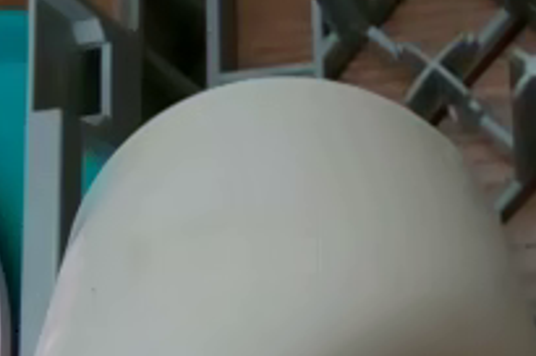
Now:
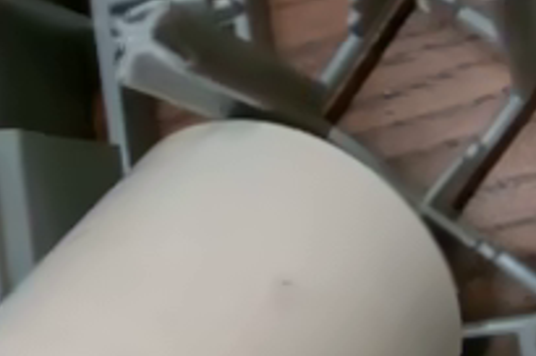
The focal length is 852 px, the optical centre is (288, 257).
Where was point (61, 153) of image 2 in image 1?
hidden
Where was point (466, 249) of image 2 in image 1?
hidden
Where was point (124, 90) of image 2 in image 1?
hidden
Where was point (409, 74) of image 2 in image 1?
hidden
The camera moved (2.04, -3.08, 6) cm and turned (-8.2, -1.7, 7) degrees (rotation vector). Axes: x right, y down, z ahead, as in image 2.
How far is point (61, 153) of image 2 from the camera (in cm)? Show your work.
In image 1: hidden, so can't triangulate
Depth by eye ≈ 18.1 cm
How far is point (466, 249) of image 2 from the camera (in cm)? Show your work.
In image 1: hidden, so can't triangulate
Depth by eye ≈ 18.8 cm
